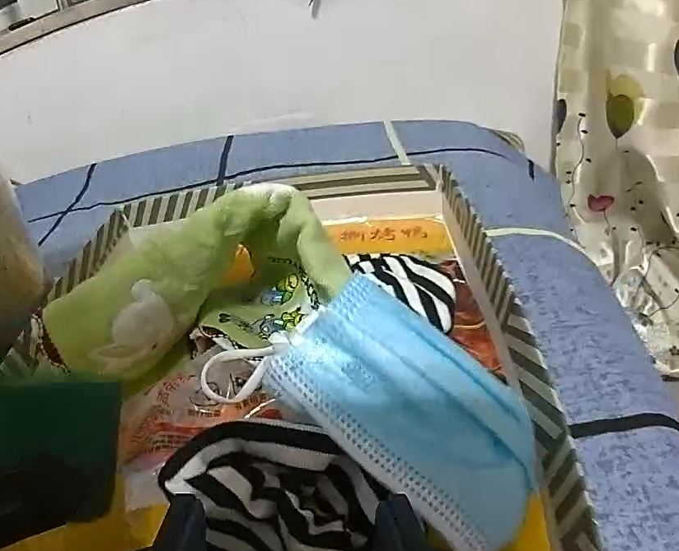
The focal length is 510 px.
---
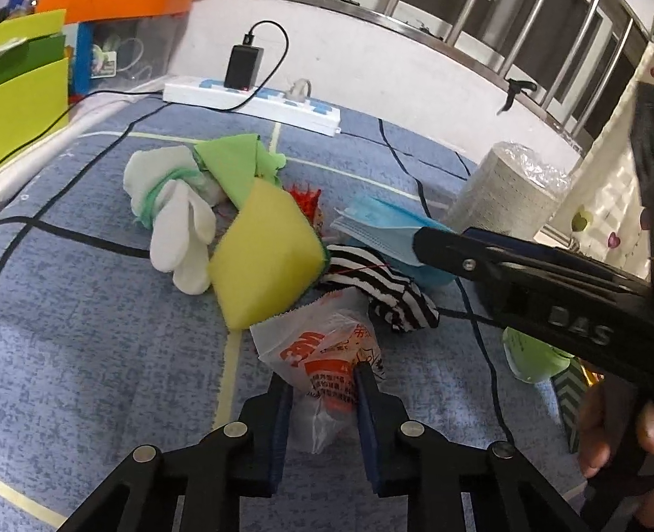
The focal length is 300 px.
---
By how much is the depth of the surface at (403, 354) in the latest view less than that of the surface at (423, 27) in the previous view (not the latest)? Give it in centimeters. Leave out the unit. 38.5
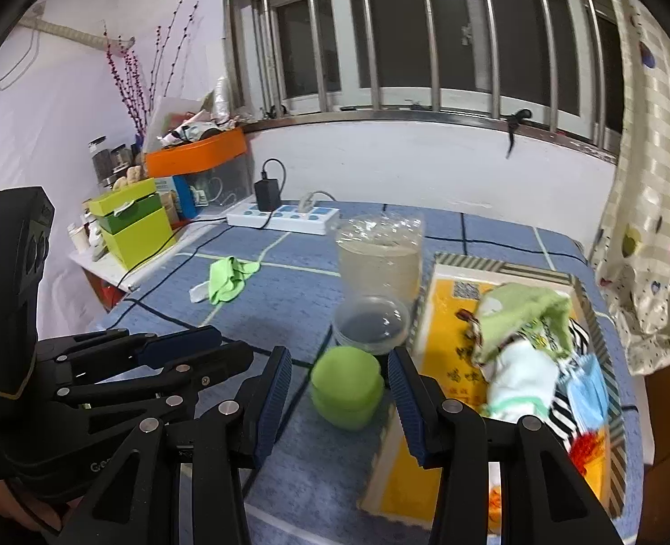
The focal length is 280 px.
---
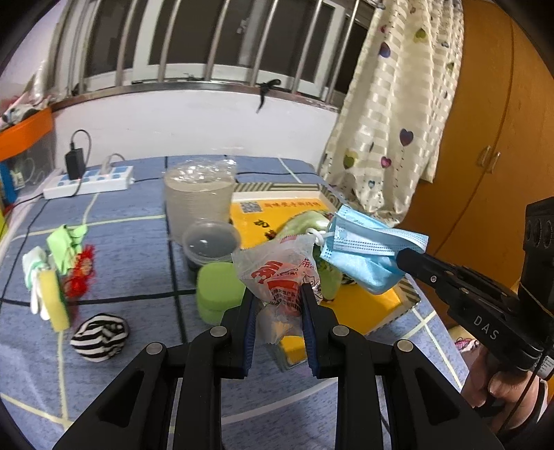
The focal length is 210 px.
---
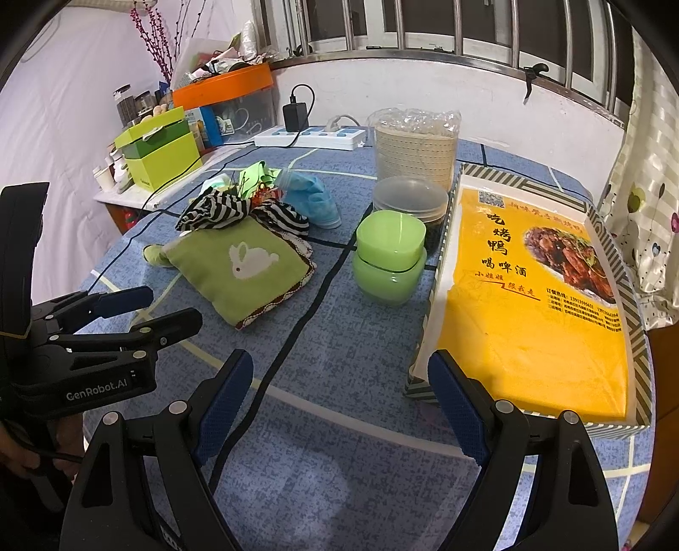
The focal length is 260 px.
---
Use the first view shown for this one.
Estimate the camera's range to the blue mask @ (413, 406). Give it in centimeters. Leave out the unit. 13.1
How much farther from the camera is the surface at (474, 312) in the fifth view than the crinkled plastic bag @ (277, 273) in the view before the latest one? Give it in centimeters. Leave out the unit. 8.7
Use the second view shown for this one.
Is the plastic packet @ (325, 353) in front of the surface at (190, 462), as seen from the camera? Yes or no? no
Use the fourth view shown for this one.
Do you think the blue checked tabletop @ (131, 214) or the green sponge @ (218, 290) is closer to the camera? green sponge
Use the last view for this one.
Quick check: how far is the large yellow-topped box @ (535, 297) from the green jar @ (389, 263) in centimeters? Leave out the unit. 15.0
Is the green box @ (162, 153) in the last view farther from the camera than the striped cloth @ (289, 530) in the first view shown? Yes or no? yes
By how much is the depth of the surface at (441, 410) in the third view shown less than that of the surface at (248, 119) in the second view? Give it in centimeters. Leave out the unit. 27.4
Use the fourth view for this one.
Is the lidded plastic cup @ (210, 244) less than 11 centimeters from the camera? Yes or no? no
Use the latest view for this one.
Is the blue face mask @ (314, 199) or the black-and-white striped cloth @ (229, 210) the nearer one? black-and-white striped cloth
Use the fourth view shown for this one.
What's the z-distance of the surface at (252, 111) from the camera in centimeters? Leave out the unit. 58.7
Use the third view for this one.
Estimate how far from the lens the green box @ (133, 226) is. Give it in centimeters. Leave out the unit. 48.2
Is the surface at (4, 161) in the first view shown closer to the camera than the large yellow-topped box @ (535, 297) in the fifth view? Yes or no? no
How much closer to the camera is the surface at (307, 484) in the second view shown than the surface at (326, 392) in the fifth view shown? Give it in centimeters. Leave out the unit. 6.0
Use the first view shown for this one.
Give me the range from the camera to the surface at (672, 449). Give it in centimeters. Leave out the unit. 16.5
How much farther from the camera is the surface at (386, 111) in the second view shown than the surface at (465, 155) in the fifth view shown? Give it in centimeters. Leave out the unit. 16.2
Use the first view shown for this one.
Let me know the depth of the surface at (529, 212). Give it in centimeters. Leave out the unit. 34.3
